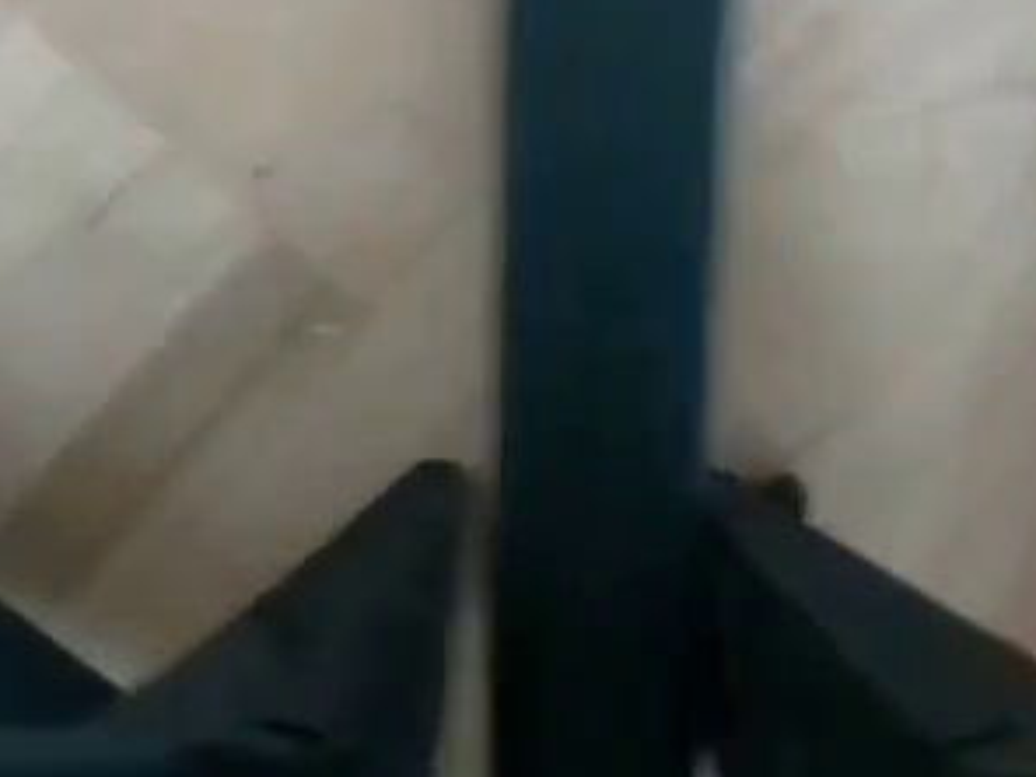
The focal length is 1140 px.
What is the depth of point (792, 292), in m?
0.088
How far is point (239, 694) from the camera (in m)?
0.062
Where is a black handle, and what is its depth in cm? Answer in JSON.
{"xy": [617, 201], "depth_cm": 8.5}
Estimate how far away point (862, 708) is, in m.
0.066
